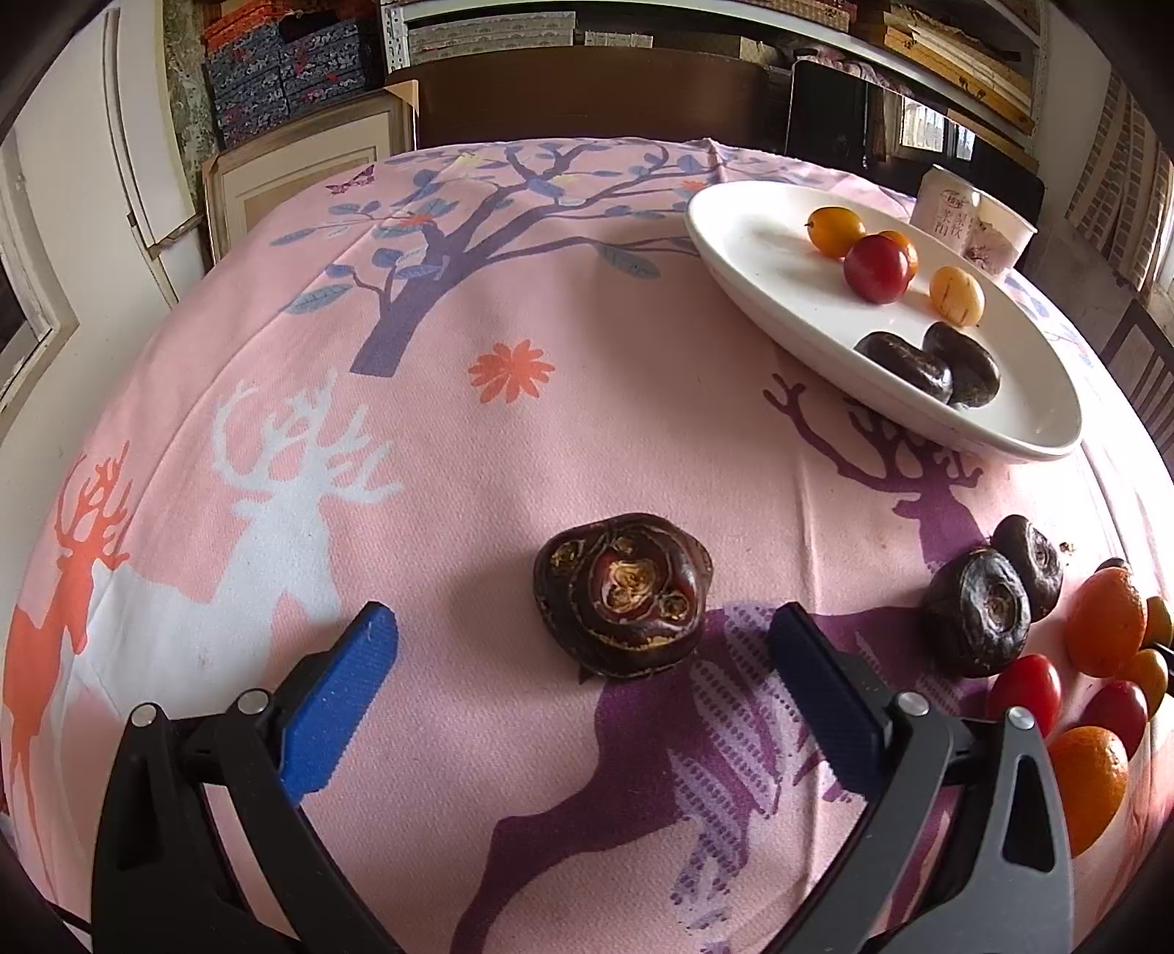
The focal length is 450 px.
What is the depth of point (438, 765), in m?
0.091
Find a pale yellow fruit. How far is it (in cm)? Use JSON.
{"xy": [947, 293], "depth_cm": 19.2}
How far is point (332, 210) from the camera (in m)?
0.306
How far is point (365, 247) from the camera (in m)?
0.246
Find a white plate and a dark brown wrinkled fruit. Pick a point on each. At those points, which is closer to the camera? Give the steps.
White plate: at (748, 230), depth ≈ 23.2 cm
Dark brown wrinkled fruit: at (621, 588), depth ≈ 9.8 cm
Depths: 9.8 < 23.2
Closer: dark brown wrinkled fruit
